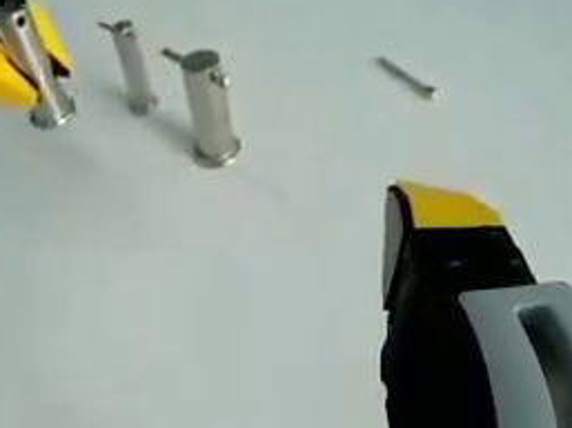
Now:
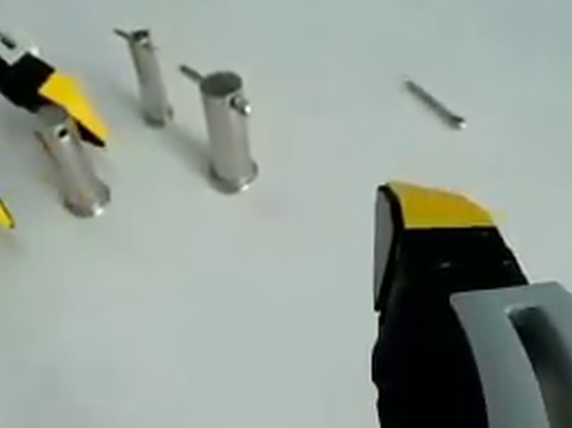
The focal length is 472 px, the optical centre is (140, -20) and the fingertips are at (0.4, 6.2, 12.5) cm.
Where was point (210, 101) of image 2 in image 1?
[190, 77]
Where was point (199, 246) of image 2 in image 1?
[187, 219]
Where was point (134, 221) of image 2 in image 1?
[123, 200]
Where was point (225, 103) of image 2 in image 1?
[205, 77]
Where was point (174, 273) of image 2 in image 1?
[164, 245]
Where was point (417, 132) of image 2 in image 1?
[388, 104]
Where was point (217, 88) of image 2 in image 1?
[196, 64]
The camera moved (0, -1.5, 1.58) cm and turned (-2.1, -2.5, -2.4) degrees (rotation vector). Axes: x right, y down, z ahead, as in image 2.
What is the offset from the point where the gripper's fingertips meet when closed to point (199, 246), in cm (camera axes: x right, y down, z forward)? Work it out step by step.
Match in image 1: (187, 219)
Lens distortion: too large to triangulate
Estimated depth ≈ 19.5 cm
Right of the camera ≈ 2.7 cm
Down from the camera ≈ 12.5 cm
From the fingertips = (right, down, depth) - fingertips = (2.7, 12.5, 19.5) - (0.4, 6.2, 12.5) = (2.3, 6.3, 7.0) cm
If I closed now, would that point be between the fingertips? no
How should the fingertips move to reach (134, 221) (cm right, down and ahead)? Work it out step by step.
Match in image 1: (123, 200)
Lens distortion: too large to triangulate
Estimated depth ≈ 21.6 cm
Right of the camera ≈ -0.3 cm
Down from the camera ≈ 12.2 cm
From the fingertips = (right, down, depth) - fingertips = (-0.3, 12.2, 21.6) - (0.4, 6.2, 12.5) = (-0.7, 6.0, 9.1) cm
If I closed now, would that point be between the fingertips? no
